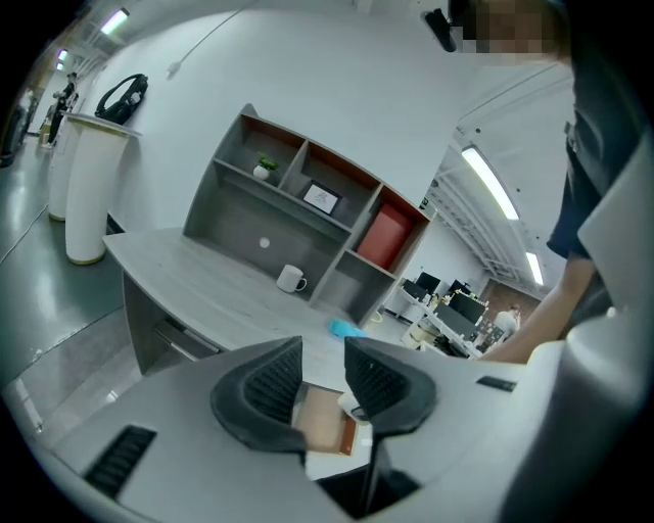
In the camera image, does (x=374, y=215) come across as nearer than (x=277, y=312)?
No

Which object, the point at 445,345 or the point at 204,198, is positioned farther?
the point at 445,345

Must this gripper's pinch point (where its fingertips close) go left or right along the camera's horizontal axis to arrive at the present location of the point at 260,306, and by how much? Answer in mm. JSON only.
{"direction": "left", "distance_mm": 214}

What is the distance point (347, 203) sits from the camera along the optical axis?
0.647m

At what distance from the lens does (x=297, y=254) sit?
69.0cm

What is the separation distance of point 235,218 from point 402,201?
721 mm

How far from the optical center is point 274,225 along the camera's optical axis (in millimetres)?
653

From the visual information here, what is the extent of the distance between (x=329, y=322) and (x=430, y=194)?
365.5 cm

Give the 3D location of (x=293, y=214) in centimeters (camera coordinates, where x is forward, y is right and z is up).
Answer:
(63.2, -14.1, 20.1)

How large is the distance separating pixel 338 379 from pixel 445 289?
183.73 inches

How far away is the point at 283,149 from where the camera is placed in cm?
57.1

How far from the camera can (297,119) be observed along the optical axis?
54.2cm

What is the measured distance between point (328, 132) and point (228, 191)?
1.718 ft

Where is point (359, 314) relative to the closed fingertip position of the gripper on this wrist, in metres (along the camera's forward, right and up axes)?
(0.602, 0.148, -0.204)

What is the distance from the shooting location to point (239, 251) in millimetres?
668

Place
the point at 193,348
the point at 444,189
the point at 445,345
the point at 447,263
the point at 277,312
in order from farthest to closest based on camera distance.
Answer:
the point at 447,263 > the point at 445,345 > the point at 444,189 > the point at 193,348 > the point at 277,312

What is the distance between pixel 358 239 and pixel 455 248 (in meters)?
4.273

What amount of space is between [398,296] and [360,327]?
11.539 ft

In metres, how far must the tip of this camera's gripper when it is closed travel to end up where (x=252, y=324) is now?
0.340

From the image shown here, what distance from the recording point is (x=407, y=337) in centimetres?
251.1

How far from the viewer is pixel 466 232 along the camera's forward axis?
3.038 metres

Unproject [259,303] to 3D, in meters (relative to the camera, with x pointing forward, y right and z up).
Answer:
(0.451, -0.213, -0.135)

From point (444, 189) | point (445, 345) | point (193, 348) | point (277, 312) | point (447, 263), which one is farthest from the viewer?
point (447, 263)

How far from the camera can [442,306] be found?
6.932 feet

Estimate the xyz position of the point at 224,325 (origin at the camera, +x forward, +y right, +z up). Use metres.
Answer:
(0.303, -0.238, -0.150)

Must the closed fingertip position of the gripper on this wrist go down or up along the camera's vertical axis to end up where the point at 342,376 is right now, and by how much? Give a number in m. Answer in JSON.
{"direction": "down", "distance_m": 0.250}
